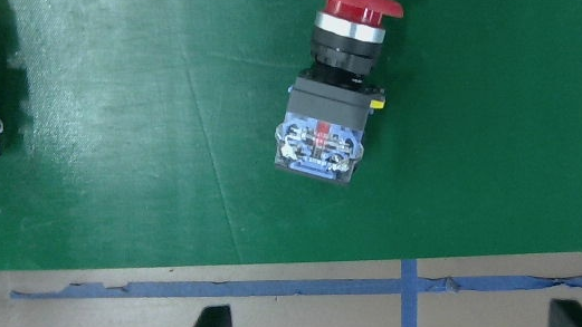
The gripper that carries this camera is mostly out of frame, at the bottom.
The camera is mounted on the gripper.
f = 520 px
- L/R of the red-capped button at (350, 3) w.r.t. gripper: Left
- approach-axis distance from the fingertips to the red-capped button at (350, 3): 61 millimetres
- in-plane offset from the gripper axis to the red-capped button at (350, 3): 11 millimetres left and 101 millimetres up
